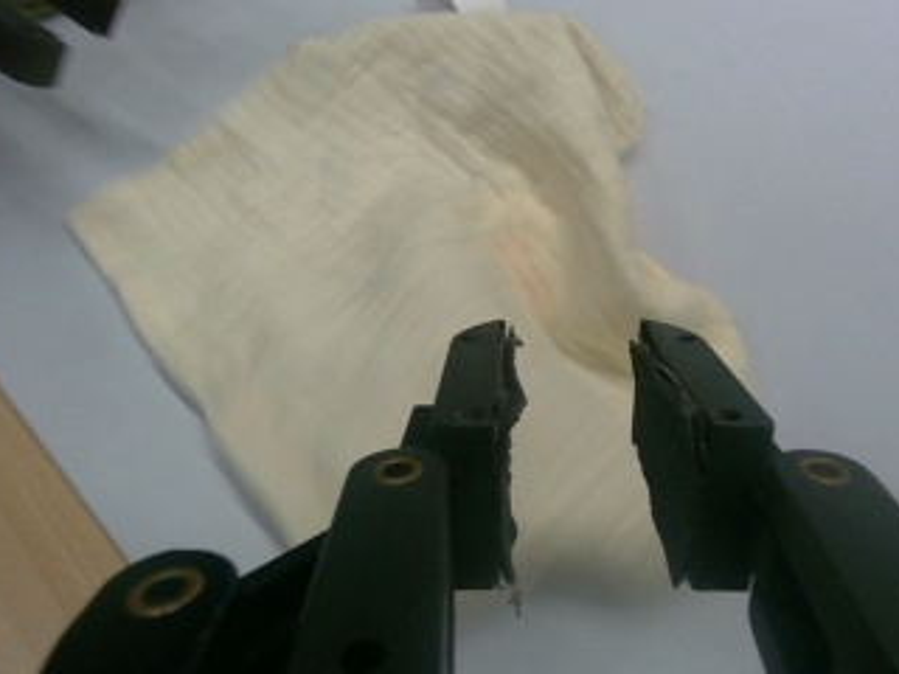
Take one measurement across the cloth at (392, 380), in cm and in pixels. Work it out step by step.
Actual span ≈ 18.8 cm
Edges: (246, 484), (631, 212)
Span in pixels = √((631 − 246)² + (484 − 212)²) = 471 px
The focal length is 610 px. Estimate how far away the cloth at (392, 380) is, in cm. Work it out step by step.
Depth = focal length × actual span ÷ span in pixels = 610 × 18.8 ÷ 471 = 24.3 cm
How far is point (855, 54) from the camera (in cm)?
32.6
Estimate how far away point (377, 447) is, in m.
0.215
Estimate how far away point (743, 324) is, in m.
0.241
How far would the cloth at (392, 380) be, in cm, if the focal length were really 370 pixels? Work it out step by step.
Depth = focal length × actual span ÷ span in pixels = 370 × 18.8 ÷ 471 = 14.8 cm
